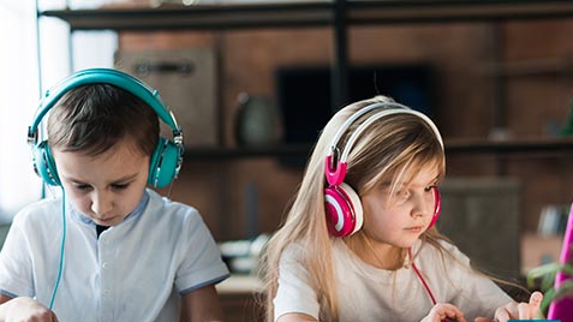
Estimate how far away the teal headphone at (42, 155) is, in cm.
138.3
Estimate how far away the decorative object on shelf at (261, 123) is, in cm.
274.0
